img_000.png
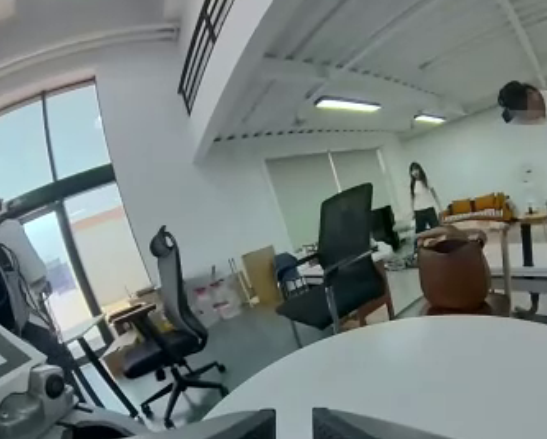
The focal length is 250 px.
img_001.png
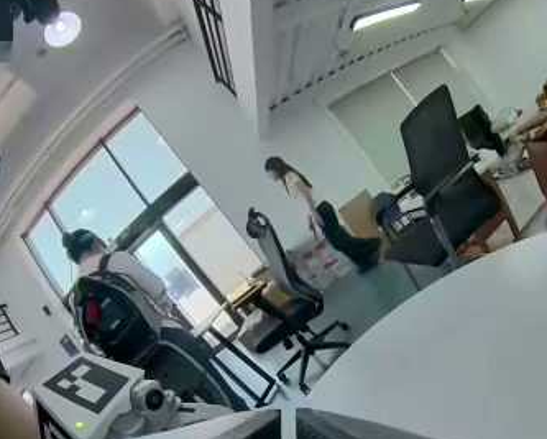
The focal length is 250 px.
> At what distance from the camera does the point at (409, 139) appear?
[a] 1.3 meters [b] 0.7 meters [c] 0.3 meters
a
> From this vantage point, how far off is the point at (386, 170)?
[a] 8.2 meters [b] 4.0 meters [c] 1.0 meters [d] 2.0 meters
b
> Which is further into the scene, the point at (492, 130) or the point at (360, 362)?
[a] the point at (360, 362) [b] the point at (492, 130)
b
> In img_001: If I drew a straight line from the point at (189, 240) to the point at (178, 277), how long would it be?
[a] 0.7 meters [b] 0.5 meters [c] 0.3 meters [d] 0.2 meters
a
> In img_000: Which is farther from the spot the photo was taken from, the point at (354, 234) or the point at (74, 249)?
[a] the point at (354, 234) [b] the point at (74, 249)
b
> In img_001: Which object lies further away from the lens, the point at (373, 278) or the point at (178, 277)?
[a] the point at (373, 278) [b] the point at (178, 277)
b
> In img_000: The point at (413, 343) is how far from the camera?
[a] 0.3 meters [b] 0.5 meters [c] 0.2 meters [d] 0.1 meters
a
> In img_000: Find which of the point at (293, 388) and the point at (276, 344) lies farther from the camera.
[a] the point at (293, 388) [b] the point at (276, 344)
b
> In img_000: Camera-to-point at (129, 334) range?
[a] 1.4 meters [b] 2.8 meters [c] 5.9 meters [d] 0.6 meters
b
